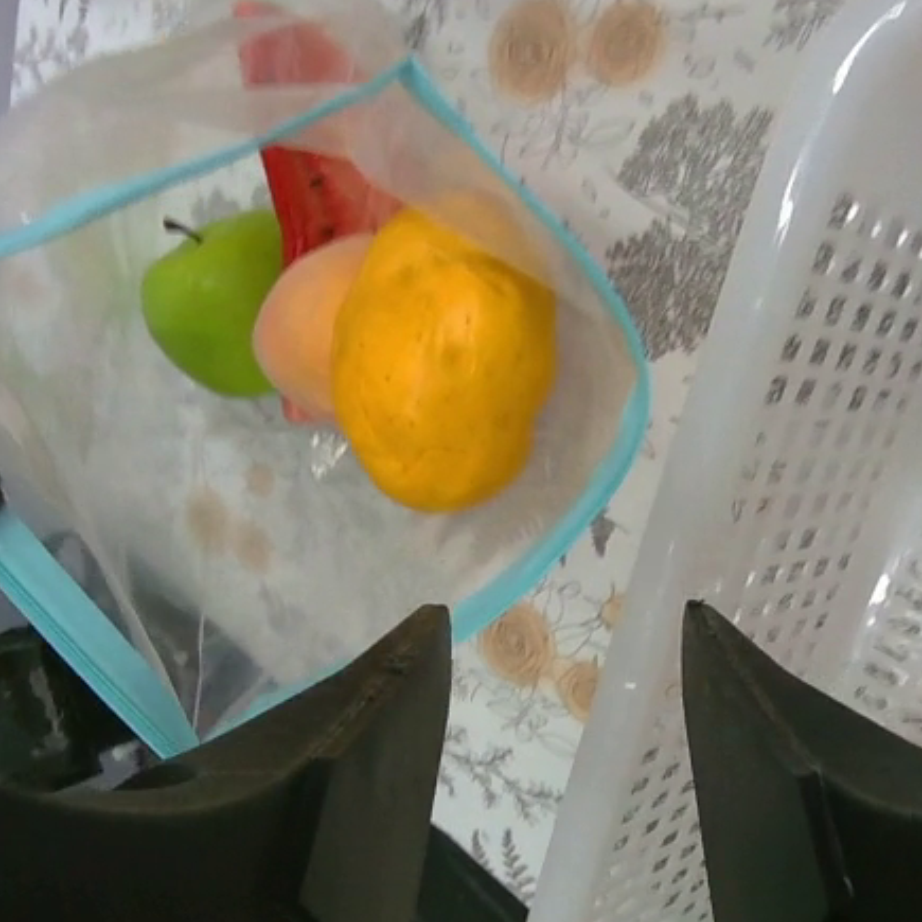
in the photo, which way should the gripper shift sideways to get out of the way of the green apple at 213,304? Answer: right
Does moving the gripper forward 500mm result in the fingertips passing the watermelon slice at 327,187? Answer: yes
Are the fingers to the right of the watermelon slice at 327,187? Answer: yes
